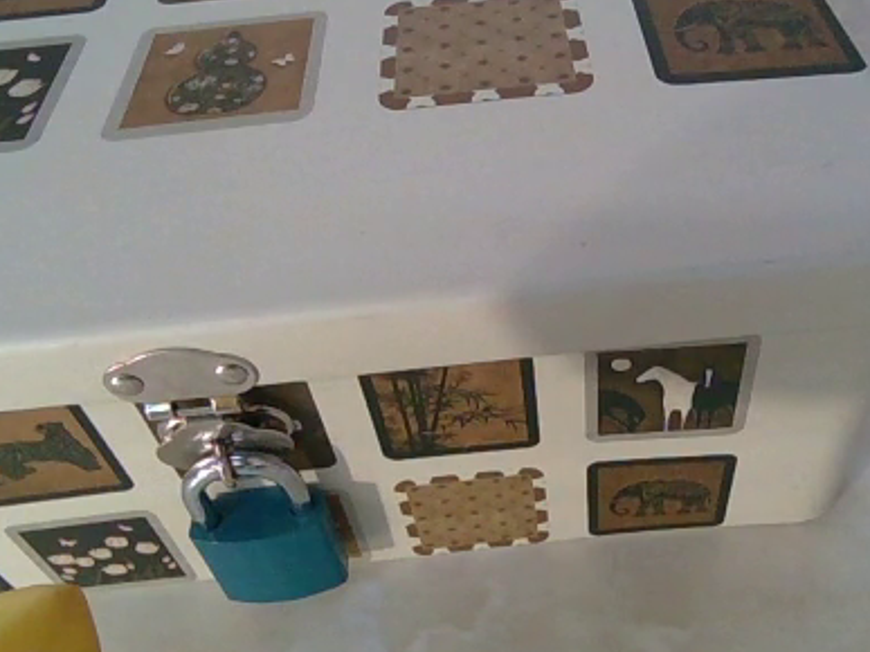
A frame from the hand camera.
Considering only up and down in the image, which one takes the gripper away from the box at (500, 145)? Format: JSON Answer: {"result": "down"}
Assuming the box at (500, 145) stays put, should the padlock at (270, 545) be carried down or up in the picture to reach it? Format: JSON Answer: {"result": "up"}
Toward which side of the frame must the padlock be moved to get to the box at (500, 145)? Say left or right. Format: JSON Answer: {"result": "right"}
